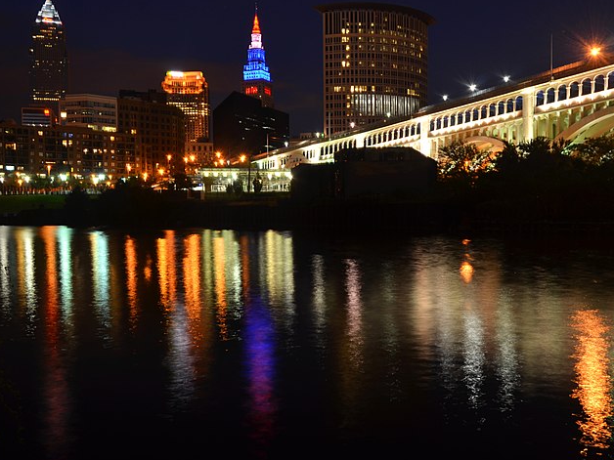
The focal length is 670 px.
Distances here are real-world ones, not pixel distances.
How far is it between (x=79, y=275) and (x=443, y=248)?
26538 millimetres

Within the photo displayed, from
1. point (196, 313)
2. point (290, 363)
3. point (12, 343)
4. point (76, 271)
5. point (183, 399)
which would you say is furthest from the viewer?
point (76, 271)

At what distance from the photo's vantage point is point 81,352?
18051mm

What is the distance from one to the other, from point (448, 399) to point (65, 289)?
22.1 meters

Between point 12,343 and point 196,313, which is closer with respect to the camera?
point 12,343

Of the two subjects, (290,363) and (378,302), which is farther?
(378,302)

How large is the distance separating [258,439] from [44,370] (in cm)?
723

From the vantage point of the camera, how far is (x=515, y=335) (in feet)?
62.3

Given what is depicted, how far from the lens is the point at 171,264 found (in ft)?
134

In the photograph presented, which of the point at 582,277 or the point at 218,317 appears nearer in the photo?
the point at 218,317

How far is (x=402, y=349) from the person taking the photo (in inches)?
688

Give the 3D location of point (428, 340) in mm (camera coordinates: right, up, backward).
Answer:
(3397, -3082, -18572)

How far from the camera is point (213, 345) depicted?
1842cm

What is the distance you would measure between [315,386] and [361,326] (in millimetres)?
6506

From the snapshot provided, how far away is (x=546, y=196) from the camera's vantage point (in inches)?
2591

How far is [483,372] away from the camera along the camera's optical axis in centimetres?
1512

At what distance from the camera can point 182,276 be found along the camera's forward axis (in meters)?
34.0

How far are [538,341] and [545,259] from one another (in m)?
23.5

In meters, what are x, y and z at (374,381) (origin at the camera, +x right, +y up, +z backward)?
(1.48, -3.30, -14.53)

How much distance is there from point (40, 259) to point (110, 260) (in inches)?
235

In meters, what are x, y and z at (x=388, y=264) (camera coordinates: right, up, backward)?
(4.78, -2.00, -39.05)

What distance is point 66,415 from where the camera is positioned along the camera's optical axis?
42.1 ft

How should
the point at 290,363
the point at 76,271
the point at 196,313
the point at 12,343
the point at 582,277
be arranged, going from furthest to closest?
the point at 76,271
the point at 582,277
the point at 196,313
the point at 12,343
the point at 290,363
